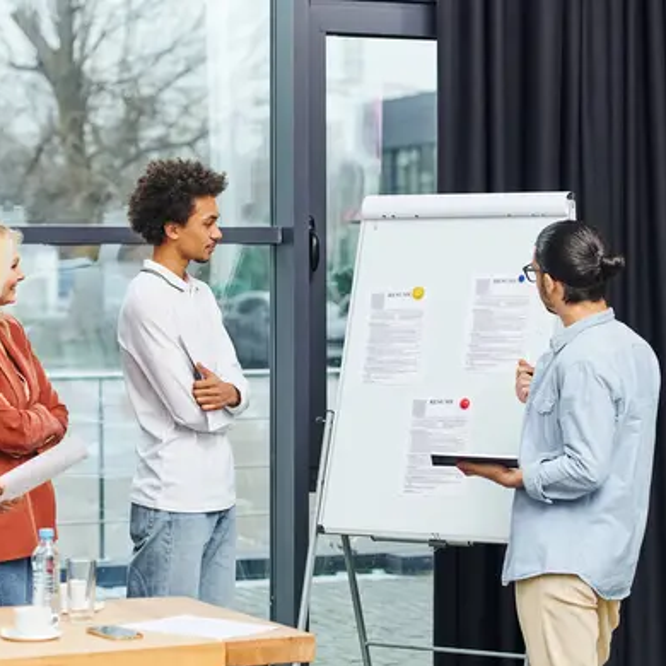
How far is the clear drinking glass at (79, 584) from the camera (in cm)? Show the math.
Edge pixels: (80, 558), (80, 617)
True span: about 11.7 cm
Span in the image = 617 - 558 = 59 px
Focal length: about 2560 px
Depth = focal length * true span / span in the image = 2560 * 11.7 / 59 = 507.7 cm
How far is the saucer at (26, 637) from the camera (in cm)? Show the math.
Edge pixels: (0, 634), (60, 636)
True span: about 11.2 cm
Span in the image = sqrt((60 - 0)^2 + (636 - 634)^2) = 60 px
Depth = focal length * true span / span in the image = 2560 * 11.2 / 60 = 477.9 cm
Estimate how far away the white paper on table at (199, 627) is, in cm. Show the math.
Edge pixels: (123, 625), (275, 628)
True span: about 29.3 cm
Span in the image = sqrt((275 - 123)^2 + (628 - 625)^2) = 152 px
Depth = focal length * true span / span in the image = 2560 * 29.3 / 152 = 493.5 cm
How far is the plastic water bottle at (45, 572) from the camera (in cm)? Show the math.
Edge pixels: (52, 528), (52, 615)
True span: about 16.5 cm
Span in the image = 615 - 528 = 87 px
Depth = focal length * true span / span in the image = 2560 * 16.5 / 87 = 485.5 cm
